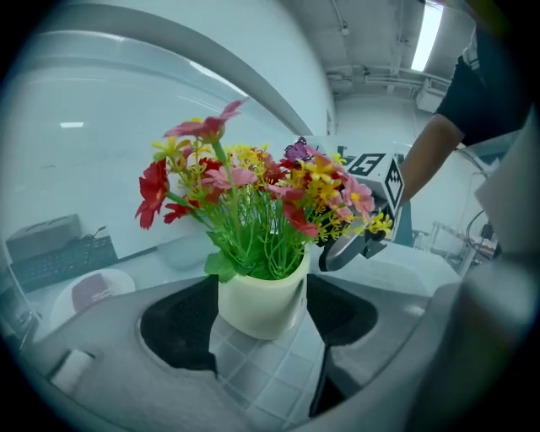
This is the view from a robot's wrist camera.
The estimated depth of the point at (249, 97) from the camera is 64 centimetres.
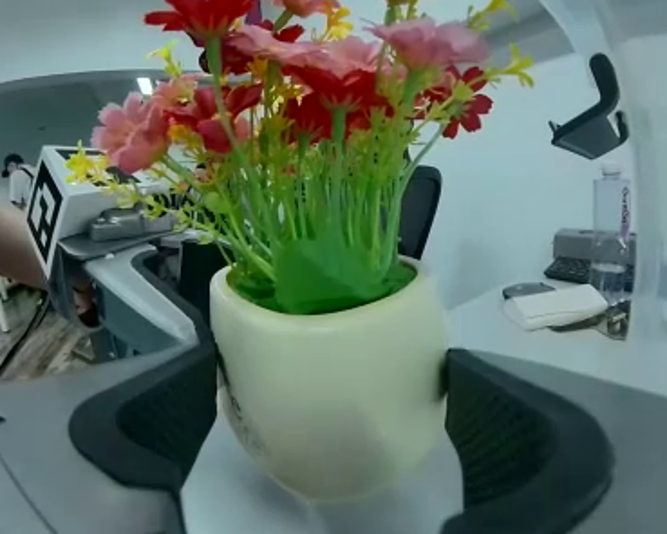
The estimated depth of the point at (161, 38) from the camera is 163 centimetres.
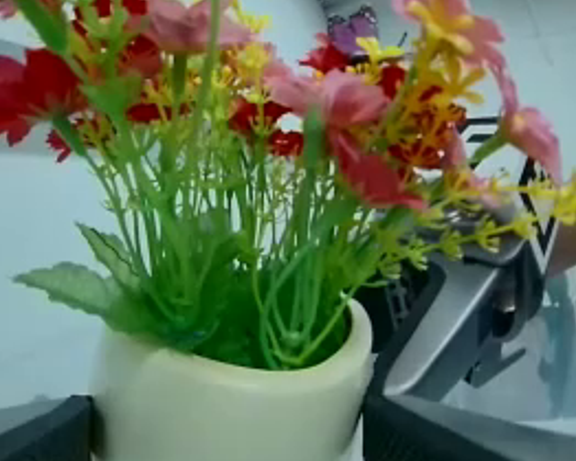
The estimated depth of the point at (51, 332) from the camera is 56 centimetres.
